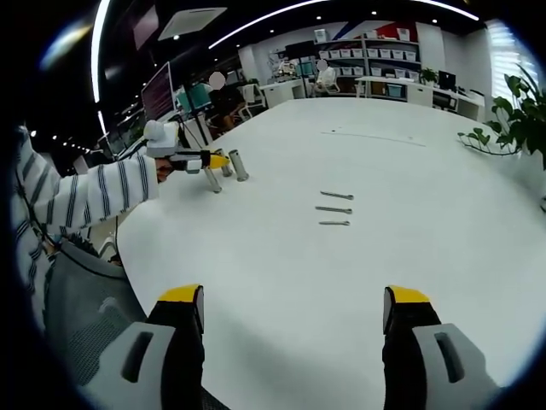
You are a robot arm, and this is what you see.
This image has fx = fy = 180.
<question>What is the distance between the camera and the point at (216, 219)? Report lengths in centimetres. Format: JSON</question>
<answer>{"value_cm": 29.2}</answer>
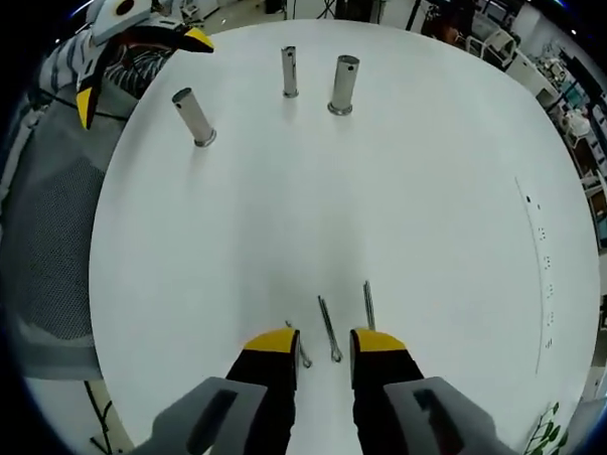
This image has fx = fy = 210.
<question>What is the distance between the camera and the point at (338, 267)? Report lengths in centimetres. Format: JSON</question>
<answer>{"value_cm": 15.2}</answer>
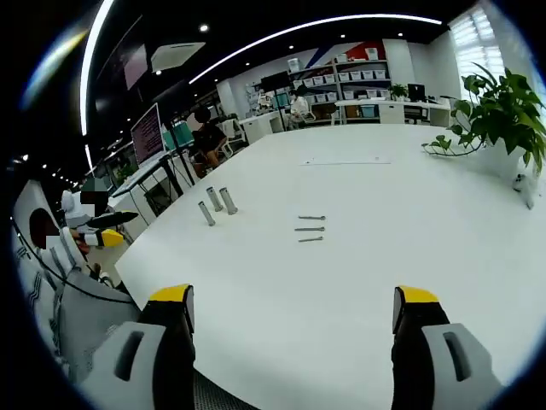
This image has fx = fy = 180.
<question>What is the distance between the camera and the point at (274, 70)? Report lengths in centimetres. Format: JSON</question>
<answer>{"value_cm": 431.4}</answer>
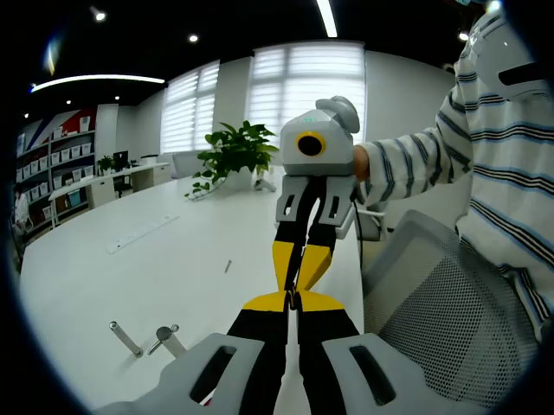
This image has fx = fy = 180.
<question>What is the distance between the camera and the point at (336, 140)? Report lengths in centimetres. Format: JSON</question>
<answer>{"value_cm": 15.6}</answer>
